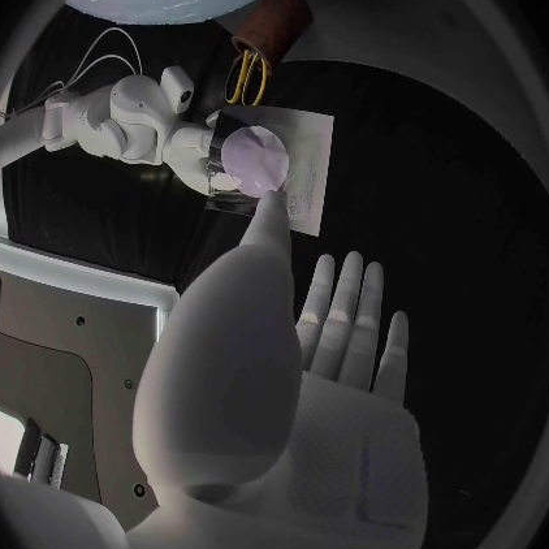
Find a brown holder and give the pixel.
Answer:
[276,26]

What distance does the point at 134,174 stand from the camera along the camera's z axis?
33.79 inches

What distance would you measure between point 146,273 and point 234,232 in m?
1.016

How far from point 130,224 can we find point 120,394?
0.978m

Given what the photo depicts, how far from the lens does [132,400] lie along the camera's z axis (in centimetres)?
82.6

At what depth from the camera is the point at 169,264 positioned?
1.390 meters

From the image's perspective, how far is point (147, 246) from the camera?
1.191 meters

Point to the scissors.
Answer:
[251, 76]

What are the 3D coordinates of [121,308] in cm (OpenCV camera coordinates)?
(-121.3, 20.5, 106.1)

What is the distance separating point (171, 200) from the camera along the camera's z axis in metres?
1.094

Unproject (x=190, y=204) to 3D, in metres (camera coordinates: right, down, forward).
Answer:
(-0.622, -0.423, 1.186)

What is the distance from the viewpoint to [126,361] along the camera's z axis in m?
0.923

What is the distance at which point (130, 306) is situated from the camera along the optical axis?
3.695ft

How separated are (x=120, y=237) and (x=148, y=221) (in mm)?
268

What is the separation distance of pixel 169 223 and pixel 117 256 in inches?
20.83

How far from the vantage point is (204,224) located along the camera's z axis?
123.4cm
